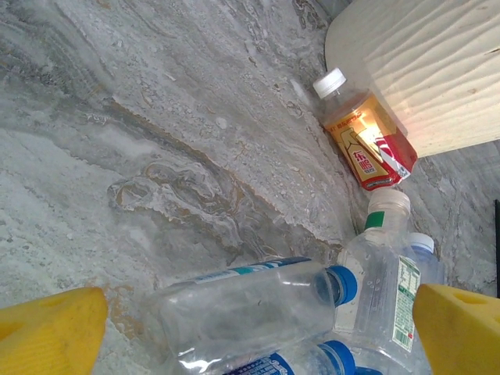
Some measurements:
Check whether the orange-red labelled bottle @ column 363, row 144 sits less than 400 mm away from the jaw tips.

Yes.

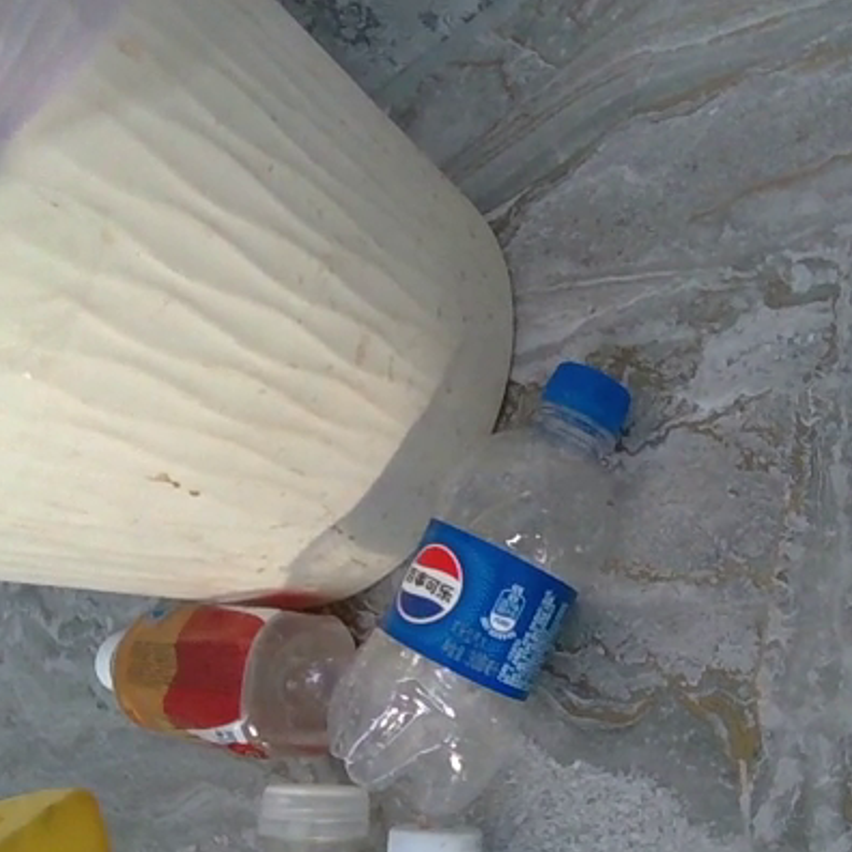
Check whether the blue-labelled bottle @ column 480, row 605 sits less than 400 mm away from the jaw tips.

Yes.

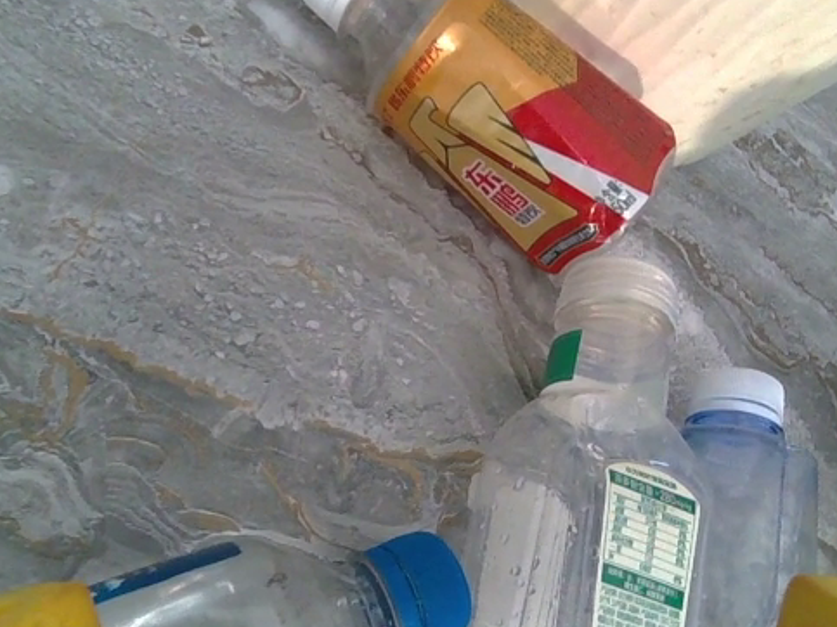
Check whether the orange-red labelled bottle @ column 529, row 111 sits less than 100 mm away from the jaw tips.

No.

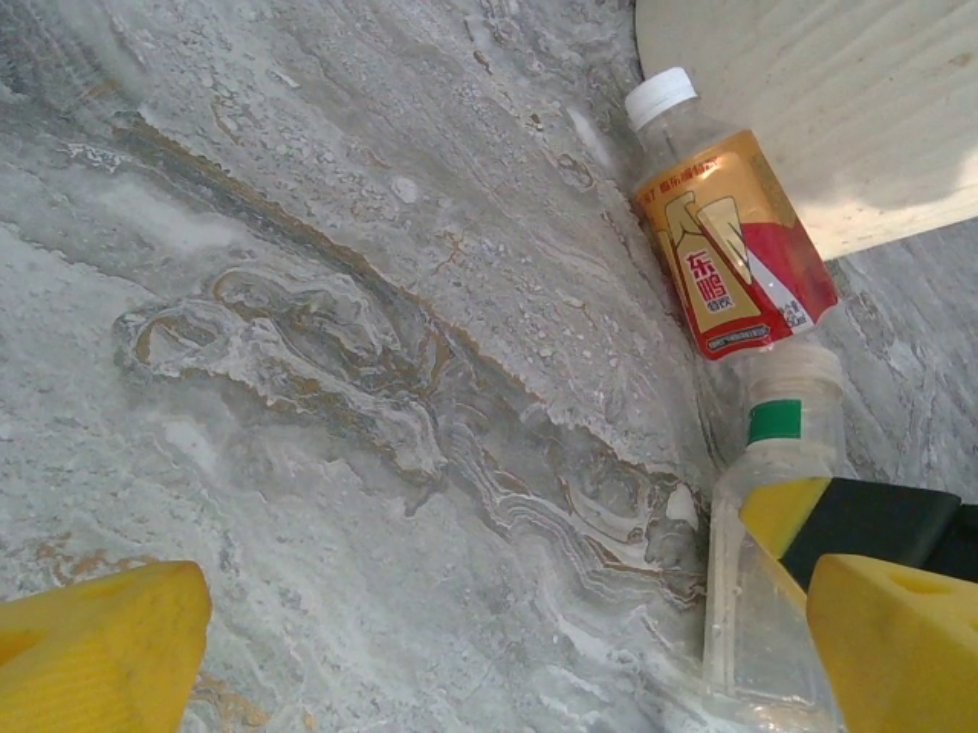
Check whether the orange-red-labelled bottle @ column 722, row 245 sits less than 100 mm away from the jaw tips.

No.

